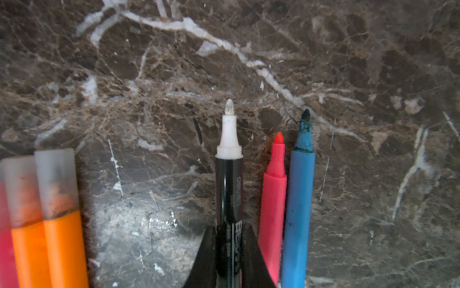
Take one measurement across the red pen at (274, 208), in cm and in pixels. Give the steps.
Physical size ≈ 1.5 cm
Edge pixels: (261, 207), (284, 209)
Size in pixels = √((284 − 261)² + (209 − 207)²) = 23 px
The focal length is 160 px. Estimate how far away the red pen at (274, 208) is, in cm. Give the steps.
Depth = focal length × physical size ÷ size in pixels = 160 × 1.5 ÷ 23 = 10.4 cm
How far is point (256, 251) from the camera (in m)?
0.07
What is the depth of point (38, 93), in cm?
9.5
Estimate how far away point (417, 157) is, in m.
0.12
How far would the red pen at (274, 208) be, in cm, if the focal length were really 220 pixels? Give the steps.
Depth = focal length × physical size ÷ size in pixels = 220 × 1.5 ÷ 23 = 14.3 cm
